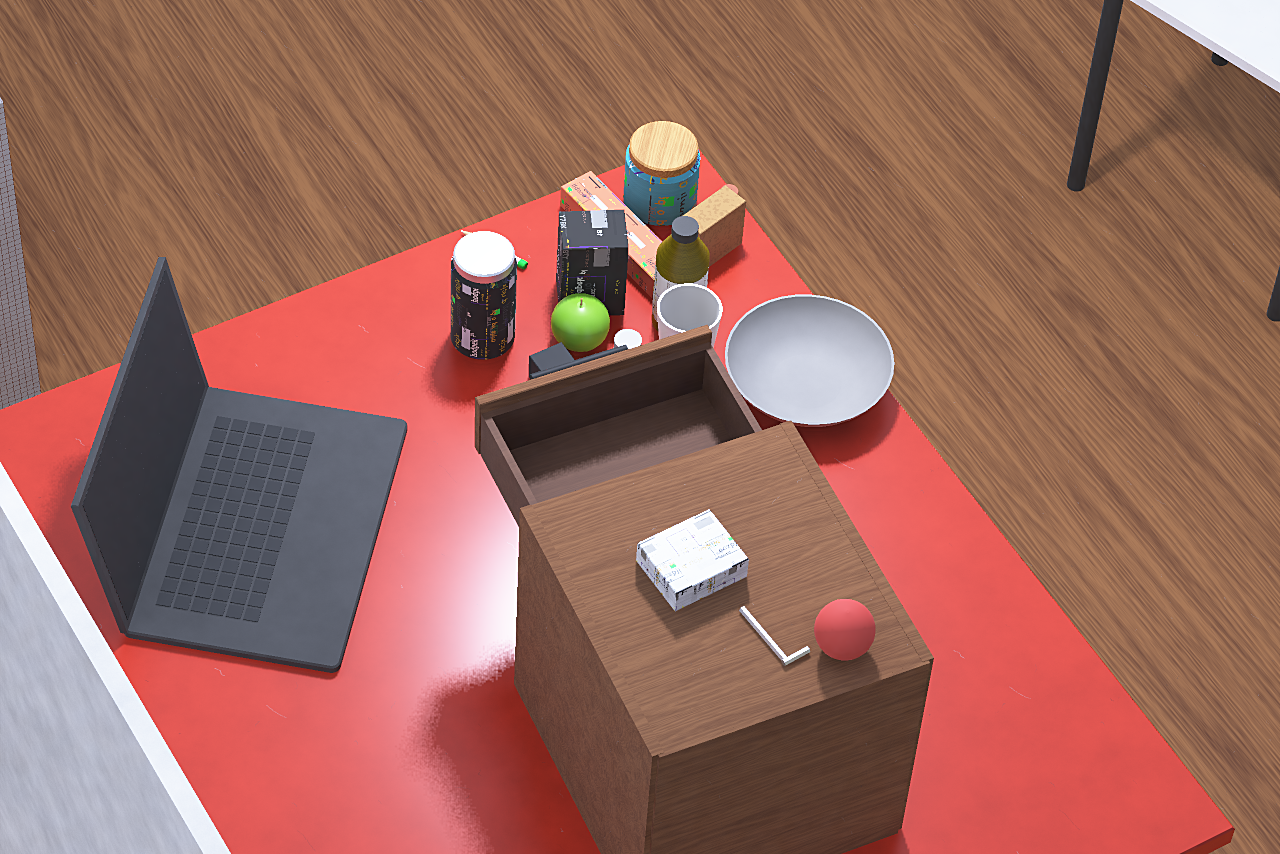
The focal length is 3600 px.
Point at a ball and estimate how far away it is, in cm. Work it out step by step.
Pixel: (844, 629)
Endpoints: (823, 608), (866, 651)
Size in the image = √((866 − 823)² + (651 − 608)²) = 61 px
Real size ≈ 5.8 cm
Distance from the camera = focal length × real size / size in the image = 3600 × 5.8 / 61 = 342.3 cm
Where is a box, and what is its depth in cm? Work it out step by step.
Pixel: (593, 256)
Endpoints: (557, 260), (627, 262)
Size in the image = √((627 − 557)² + (262 − 260)²) = 70 px
Real size ≈ 7.9 cm
Distance from the camera = focal length × real size / size in the image = 3600 × 7.9 / 70 = 406.3 cm
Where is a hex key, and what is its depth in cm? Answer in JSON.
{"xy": [771, 642], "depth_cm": 346.0}
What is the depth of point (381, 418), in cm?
399.3
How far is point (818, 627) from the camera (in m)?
3.431
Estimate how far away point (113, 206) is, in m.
5.448
